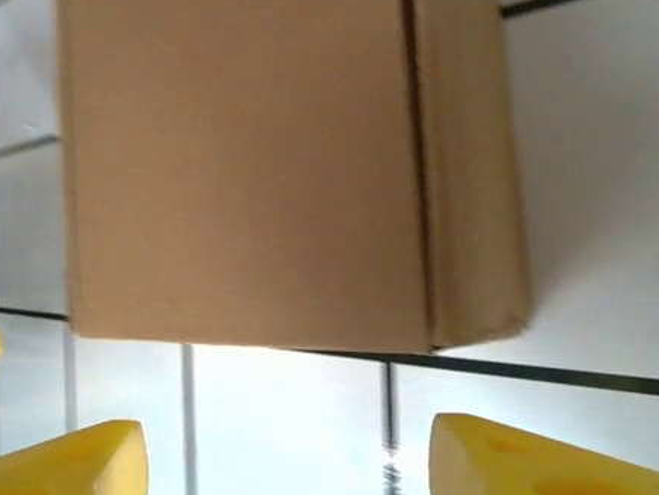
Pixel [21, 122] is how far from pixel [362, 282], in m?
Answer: About 0.292m apart.
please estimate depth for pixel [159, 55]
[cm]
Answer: 18.2cm.
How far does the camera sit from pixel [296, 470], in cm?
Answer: It's 21.9cm away.
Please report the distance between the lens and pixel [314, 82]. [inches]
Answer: The camera is 5.7in from pixel [314, 82].
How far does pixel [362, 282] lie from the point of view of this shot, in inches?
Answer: Its depth is about 5.4in.
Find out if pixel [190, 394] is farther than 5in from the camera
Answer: yes
